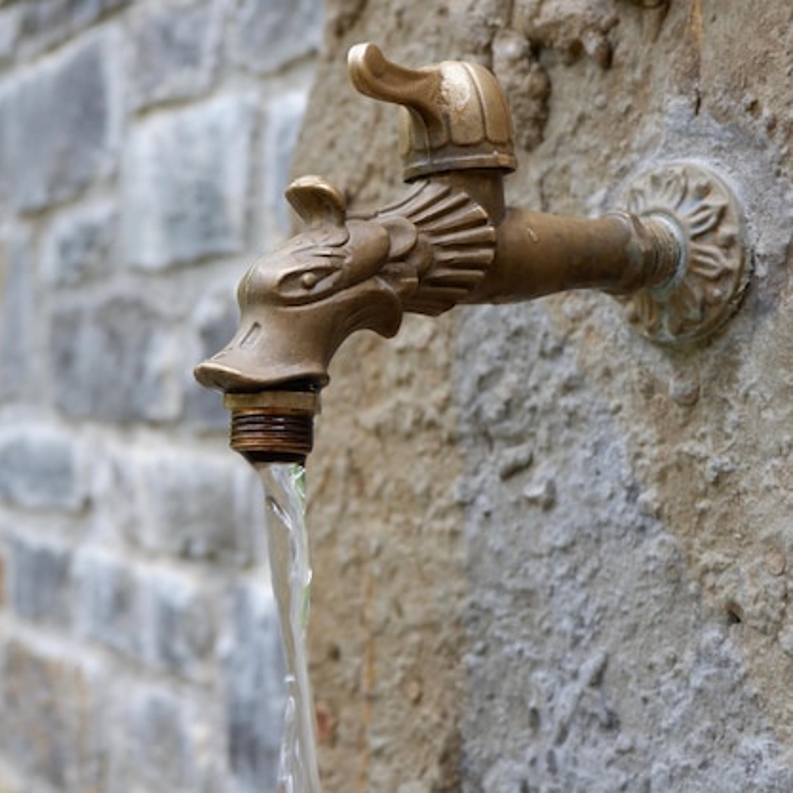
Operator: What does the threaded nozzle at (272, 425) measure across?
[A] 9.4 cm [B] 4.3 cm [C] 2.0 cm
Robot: C
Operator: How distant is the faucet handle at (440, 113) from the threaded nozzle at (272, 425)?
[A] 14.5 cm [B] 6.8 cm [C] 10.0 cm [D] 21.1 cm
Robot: C
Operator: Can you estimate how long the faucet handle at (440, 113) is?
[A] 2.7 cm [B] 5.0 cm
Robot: B
